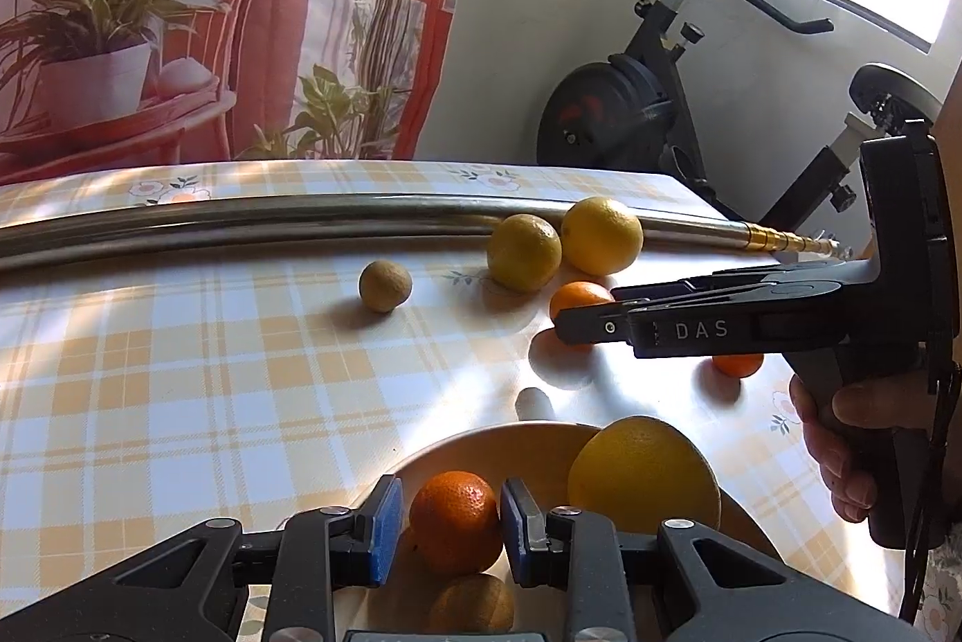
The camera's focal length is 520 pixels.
If you slide a sheet of paper up over the printed photo from its bottom edge, which of the orange at pixel 455,517 or the small tan round fruit at pixel 386,282 gets hidden first? -> The orange.
If a second camera were placed far out along the first camera's view direction, facing back at it, which object would it see as more distant, the orange at pixel 455,517 or the small tan round fruit at pixel 386,282? -> The orange.
If you scatter-plot the objects' pixel coordinates on matplotlib's default y-up axes without inverting them, which of the small tan round fruit at pixel 386,282 or the orange at pixel 455,517 is plotted lower? -> The small tan round fruit.
